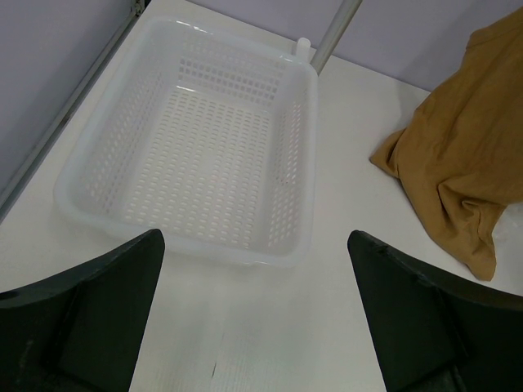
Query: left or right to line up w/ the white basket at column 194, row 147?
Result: Left for the white basket at column 194, row 147.
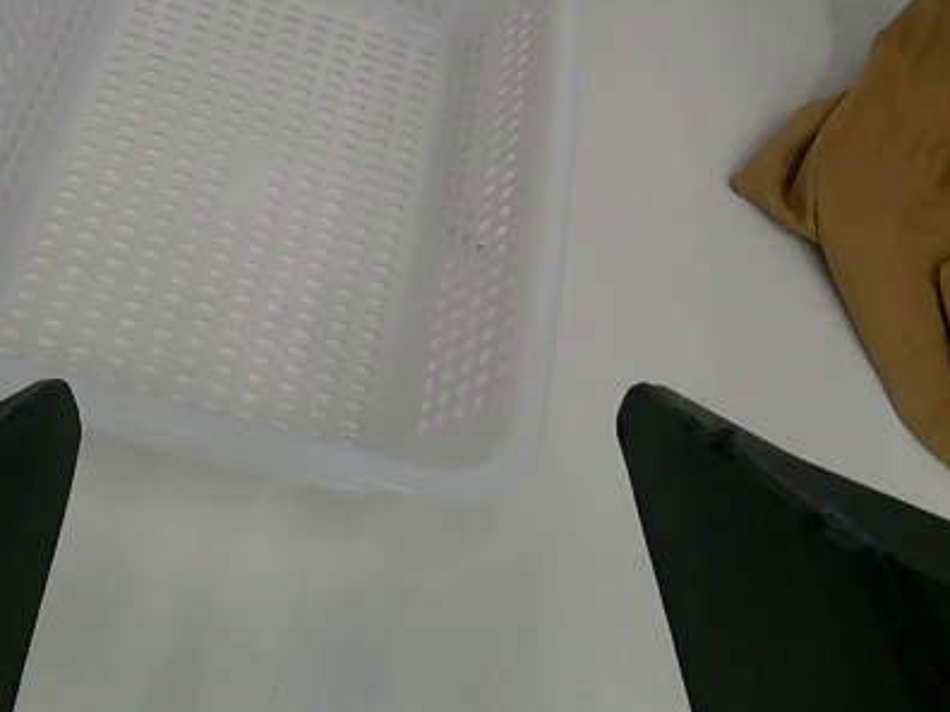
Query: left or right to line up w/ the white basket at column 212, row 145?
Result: Left for the white basket at column 212, row 145.
